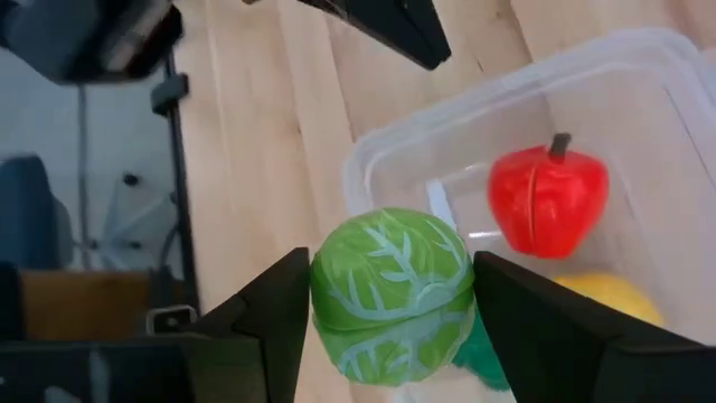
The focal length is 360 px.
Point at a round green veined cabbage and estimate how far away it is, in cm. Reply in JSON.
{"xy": [391, 293], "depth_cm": 8.8}
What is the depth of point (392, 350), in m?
0.091
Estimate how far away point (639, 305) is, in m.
0.169
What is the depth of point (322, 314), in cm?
9.4
